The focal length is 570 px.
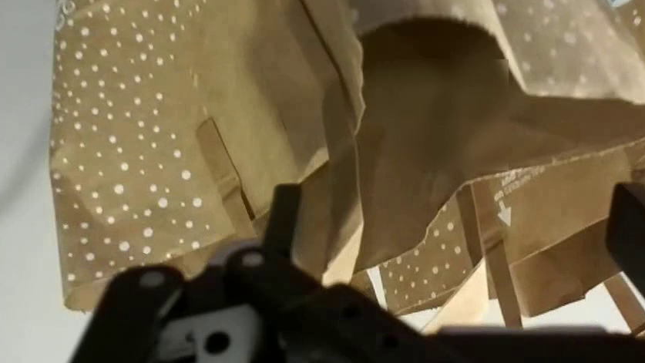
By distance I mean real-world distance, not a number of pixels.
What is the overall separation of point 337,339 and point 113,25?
346 millimetres

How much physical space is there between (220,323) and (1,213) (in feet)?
2.247

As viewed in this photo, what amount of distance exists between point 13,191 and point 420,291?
0.538m

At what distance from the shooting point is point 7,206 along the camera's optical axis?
0.704 metres

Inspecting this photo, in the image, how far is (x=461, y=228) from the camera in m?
0.416

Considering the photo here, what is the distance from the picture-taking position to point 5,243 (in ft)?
2.239

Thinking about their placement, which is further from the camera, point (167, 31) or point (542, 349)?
point (167, 31)

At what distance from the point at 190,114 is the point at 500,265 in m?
0.228

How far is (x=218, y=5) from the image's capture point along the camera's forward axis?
0.333 metres

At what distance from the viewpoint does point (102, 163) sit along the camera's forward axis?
1.185 ft

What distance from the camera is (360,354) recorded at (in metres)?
0.083

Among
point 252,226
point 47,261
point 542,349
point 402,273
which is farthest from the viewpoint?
point 47,261

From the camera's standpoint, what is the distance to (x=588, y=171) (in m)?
0.365

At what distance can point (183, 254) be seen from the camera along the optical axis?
0.351m

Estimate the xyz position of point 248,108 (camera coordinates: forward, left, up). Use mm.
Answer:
(322, 42, 42)

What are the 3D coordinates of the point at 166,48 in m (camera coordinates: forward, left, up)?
(0.373, 0.102, 0.088)

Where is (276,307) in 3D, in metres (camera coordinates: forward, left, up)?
(0.099, 0.008, -0.022)

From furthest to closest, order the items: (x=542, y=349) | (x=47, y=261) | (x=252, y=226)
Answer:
(x=47, y=261) > (x=252, y=226) > (x=542, y=349)

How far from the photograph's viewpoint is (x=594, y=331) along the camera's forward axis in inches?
3.80

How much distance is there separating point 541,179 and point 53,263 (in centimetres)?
56.4

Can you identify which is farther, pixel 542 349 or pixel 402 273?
pixel 402 273

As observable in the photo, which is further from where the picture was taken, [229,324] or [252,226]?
[252,226]

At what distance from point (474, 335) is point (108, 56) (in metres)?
0.340
